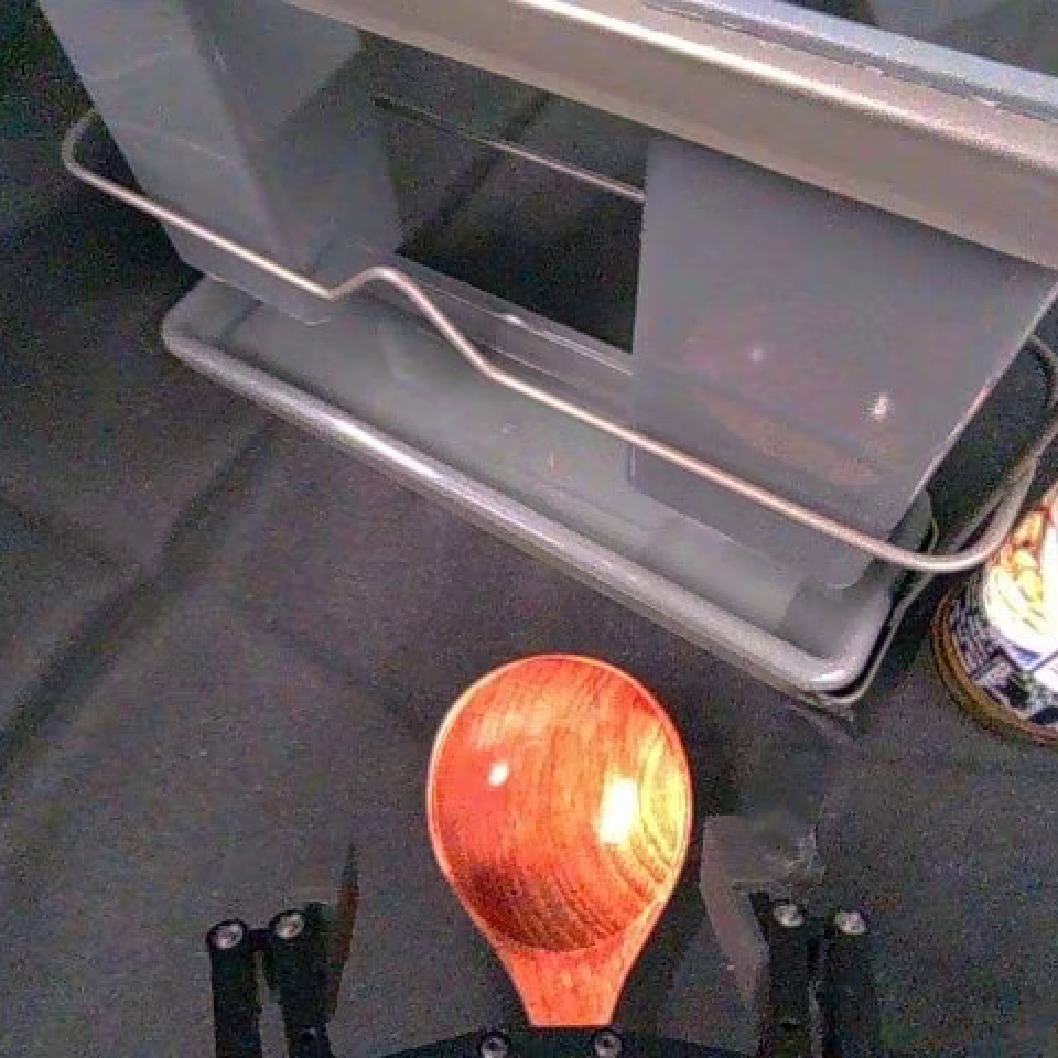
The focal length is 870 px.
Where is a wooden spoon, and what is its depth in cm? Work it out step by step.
Position in the image: (556, 772)
Edges: (433, 840), (686, 840)
Size in the image = 686 - 433 = 253 px
Real size ≈ 5.7 cm
Distance = focal length · real size / size in the image = 870 · 5.7 / 253 = 19.6 cm
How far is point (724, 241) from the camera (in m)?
0.132
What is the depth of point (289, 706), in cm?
24.0
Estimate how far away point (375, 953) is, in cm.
21.4
